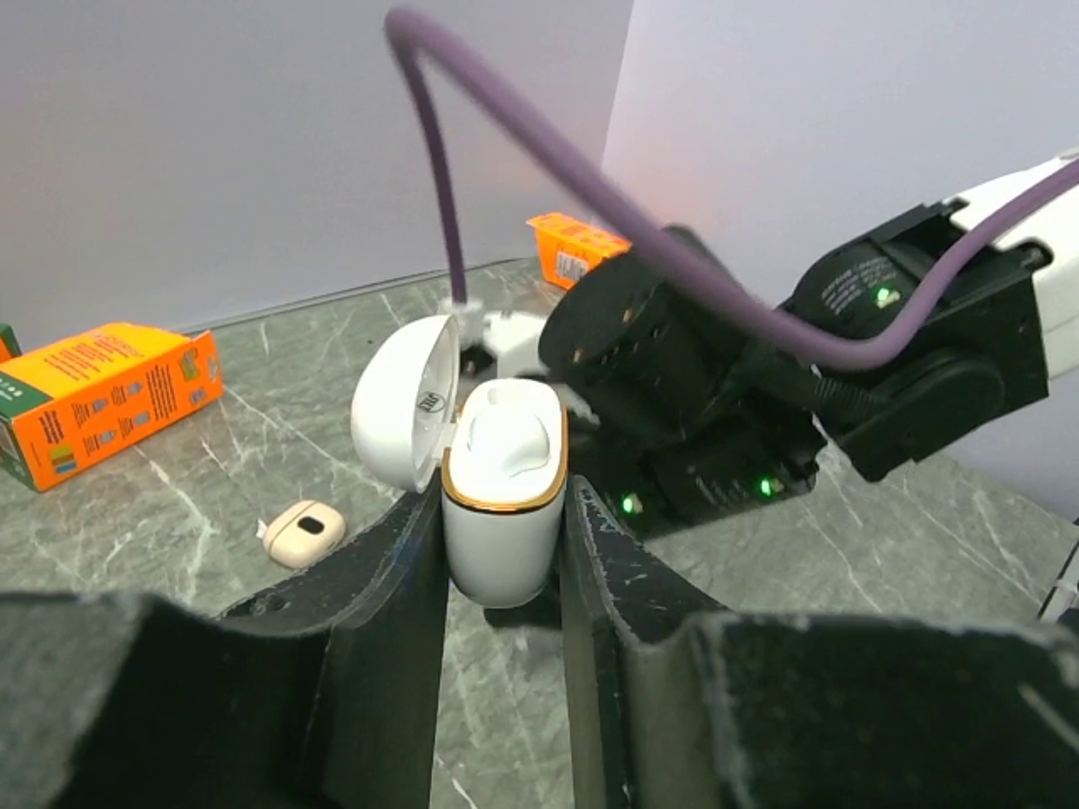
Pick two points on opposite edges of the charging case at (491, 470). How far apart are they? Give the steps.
Real span ≈ 5.1 cm
Edge pixels: (391, 337), (554, 553)
Span in the image = √((554 − 391)² + (553 − 337)²) = 271 px
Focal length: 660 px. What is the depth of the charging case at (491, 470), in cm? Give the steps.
Depth = focal length × real span ÷ span in the image = 660 × 5.1 ÷ 271 = 12.4 cm
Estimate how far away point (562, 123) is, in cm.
88.7
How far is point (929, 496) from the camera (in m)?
0.627
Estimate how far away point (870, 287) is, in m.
0.236
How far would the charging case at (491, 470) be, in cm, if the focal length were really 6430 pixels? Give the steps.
Depth = focal length × real span ÷ span in the image = 6430 × 5.1 ÷ 271 = 121.0 cm
